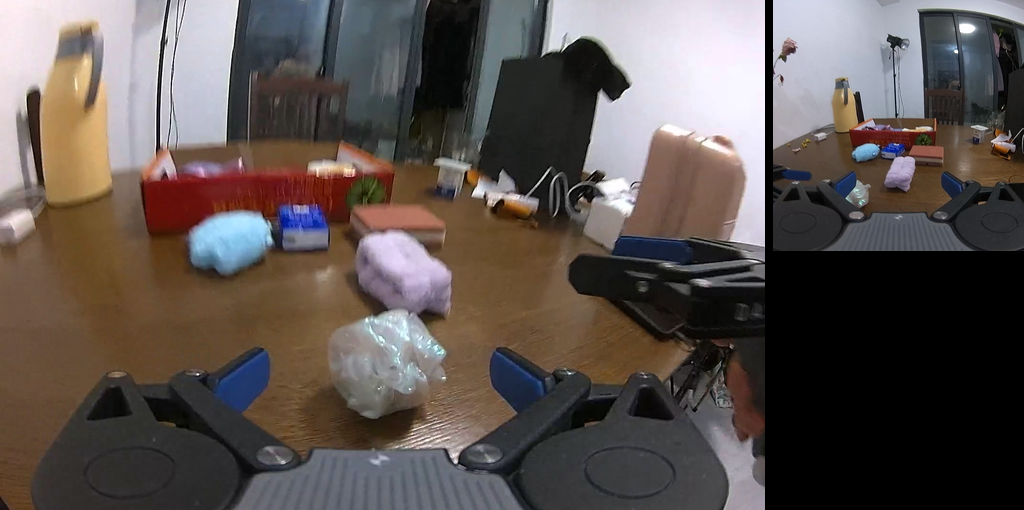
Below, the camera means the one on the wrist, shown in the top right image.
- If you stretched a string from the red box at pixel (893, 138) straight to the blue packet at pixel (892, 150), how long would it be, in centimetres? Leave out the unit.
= 7.0
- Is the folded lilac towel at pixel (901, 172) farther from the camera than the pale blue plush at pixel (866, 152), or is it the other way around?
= pale blue plush
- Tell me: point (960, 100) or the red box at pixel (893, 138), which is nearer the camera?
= red box at pixel (893, 138)
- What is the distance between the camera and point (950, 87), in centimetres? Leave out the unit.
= 209.7
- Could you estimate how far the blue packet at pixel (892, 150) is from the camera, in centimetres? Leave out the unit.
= 43.8
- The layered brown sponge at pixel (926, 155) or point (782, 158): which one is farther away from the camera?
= point (782, 158)
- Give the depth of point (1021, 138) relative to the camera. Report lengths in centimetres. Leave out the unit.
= 39.2
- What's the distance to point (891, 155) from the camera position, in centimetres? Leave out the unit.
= 42.9
